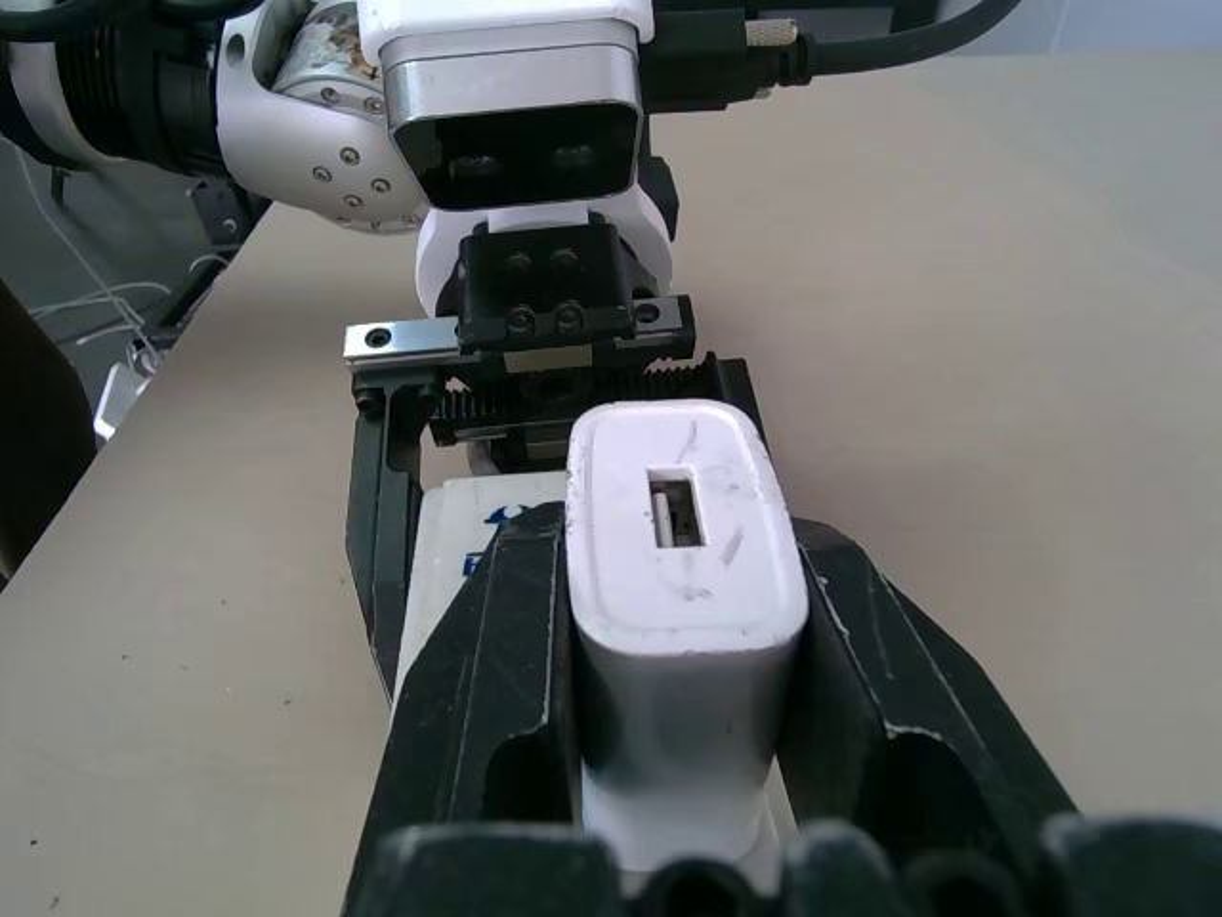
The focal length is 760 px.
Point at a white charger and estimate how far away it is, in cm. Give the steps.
Location: (684, 568)
Edges: (581, 640), (800, 626)
Apparent size = √((800 - 581)² + (640 - 626)²) = 219 px
Real size ≈ 2.0 cm
Depth = focal length × real size / apparent size = 760 × 2.0 / 219 = 6.9 cm
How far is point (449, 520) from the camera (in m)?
0.149
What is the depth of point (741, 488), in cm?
8.2
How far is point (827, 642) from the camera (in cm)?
6.6
